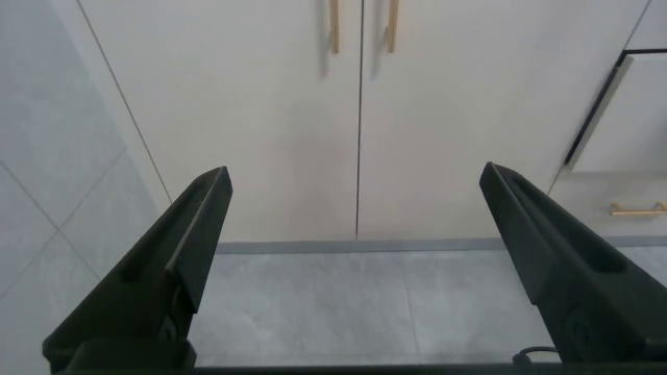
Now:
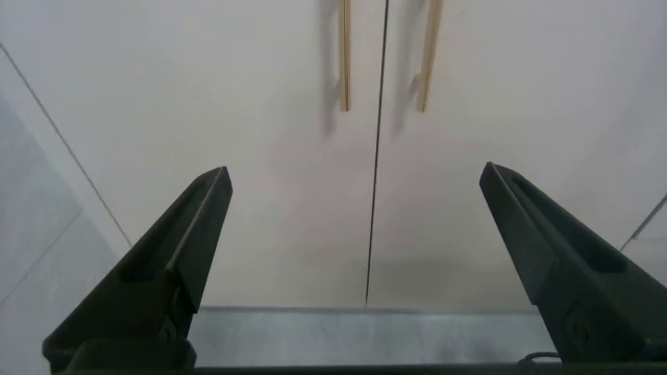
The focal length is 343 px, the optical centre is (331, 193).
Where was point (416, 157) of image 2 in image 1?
[389, 95]
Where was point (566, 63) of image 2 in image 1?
[492, 14]
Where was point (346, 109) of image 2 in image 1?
[336, 52]
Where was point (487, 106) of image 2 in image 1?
[439, 50]
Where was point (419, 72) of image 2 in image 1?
[388, 24]
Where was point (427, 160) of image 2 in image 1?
[398, 97]
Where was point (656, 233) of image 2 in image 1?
[583, 162]
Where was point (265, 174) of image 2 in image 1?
[274, 112]
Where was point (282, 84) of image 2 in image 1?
[288, 35]
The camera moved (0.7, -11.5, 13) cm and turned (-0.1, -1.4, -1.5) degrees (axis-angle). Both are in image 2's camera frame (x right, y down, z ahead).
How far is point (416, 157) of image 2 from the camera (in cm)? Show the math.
Same point in image 1: (389, 95)
Lens distortion: small
Without the rotation = (389, 95) rotated by (0.1, 1.4, 1.5) degrees = (400, 96)
Disparity in y = 96 - 157 = -61 px
Pixels from centre = 96 - 193 = -97 px
Depth = (focal length * move down - pixels from centre * move ahead) / disparity = (343 * (-11.5) - (-97) * 13) / (-61) = (-3944.5 - (-1261)) / (-61) = -2683.5 / (-61) = 44.0 cm
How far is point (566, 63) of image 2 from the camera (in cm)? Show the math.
Same point in image 1: (492, 14)
Lens distortion: small
Without the rotation = (492, 14) rotated by (0.1, 1.4, 1.5) degrees = (507, 16)
Disparity in x = 507 - 566 = -59 px
Pixels from centre = 507 - 331 = 176 px
Depth = (focal length * move right - pixels from centre * move ahead) / disparity = (343 * 0.7 - 176 * 13) / (-59) = (240.1 - 2288) / (-59) = -2047.9 / (-59) = 34.7 cm
